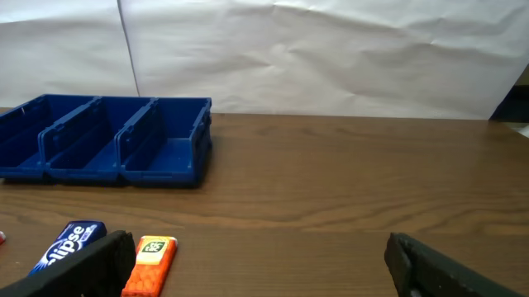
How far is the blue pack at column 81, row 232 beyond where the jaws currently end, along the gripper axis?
Roughly 13.2 cm.
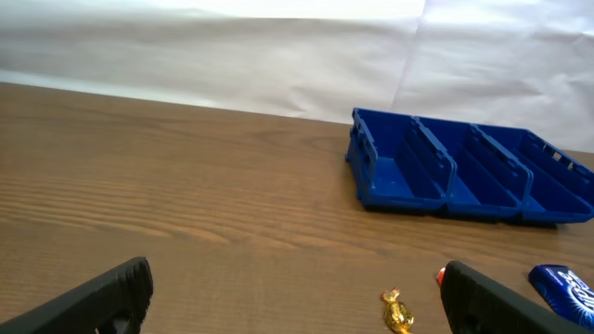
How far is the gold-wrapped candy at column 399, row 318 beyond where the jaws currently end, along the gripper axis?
Roughly 10.7 cm.
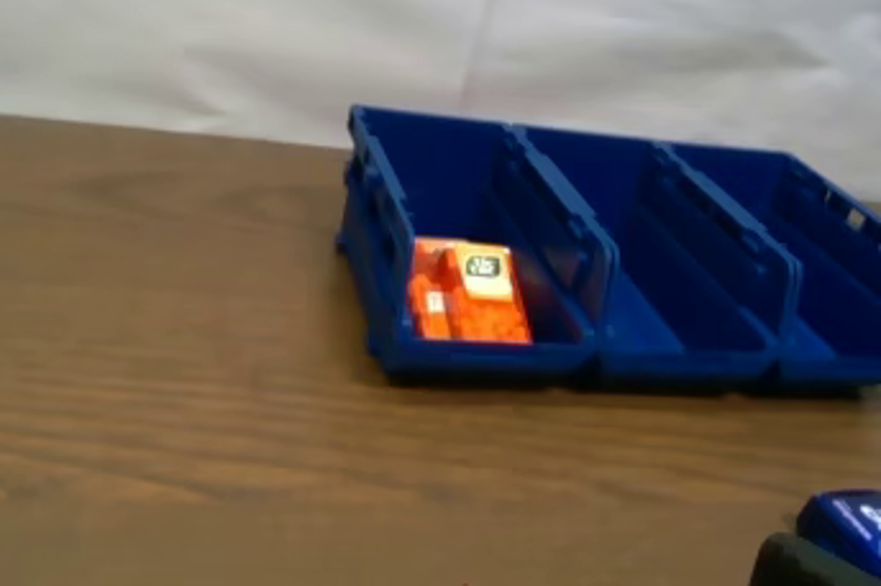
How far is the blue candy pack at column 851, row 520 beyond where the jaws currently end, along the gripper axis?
Roughly 19.5 cm.
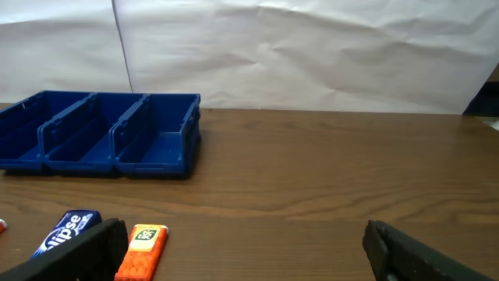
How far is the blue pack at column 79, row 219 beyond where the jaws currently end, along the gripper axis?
Roughly 13.4 cm.
